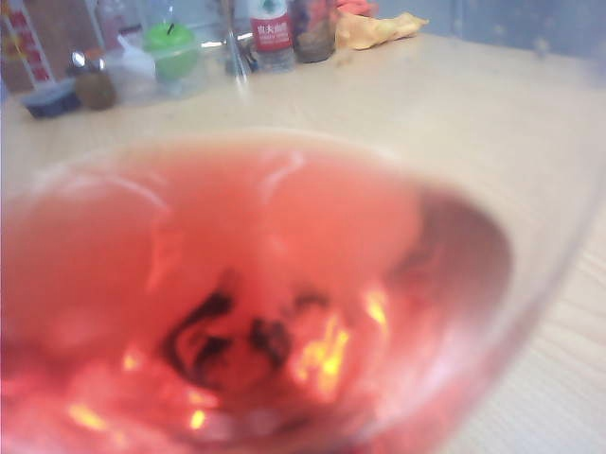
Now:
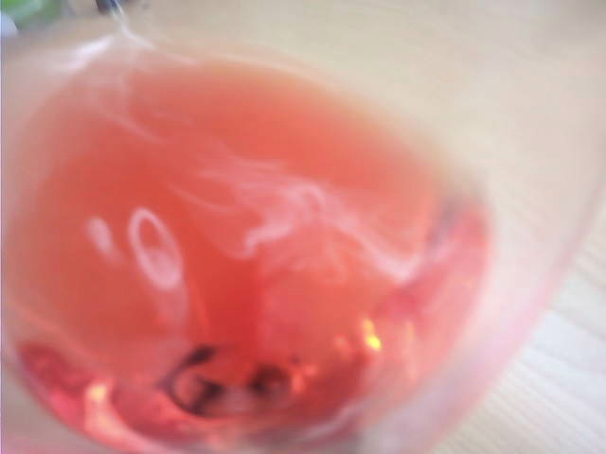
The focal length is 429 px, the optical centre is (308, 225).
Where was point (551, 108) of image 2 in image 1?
out of view
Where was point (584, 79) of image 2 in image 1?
out of view
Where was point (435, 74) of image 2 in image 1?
[542, 157]
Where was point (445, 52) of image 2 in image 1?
[554, 143]
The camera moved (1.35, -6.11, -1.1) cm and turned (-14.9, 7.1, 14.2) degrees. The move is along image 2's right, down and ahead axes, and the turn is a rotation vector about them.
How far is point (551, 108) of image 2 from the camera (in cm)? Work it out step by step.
Match in image 1: out of view, so can't triangulate
Depth by eye ≈ 28.6 cm
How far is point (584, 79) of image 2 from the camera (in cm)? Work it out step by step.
Match in image 1: out of view, so can't triangulate
Depth by eye ≈ 29.5 cm
